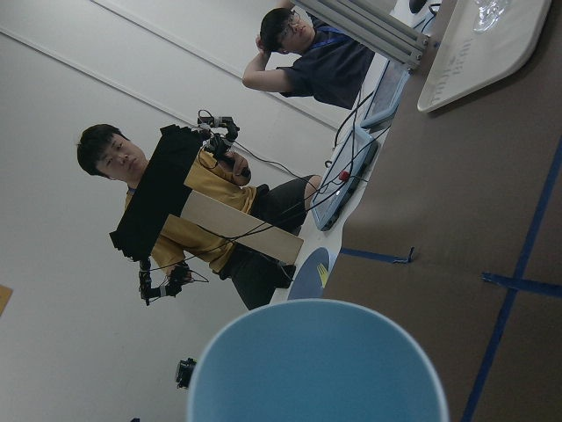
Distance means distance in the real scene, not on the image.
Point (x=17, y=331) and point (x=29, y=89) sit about 1.37m from each other.
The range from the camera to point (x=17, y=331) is 2.25m.
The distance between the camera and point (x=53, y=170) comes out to 2.35m.
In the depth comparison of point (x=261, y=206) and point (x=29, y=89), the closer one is point (x=261, y=206).
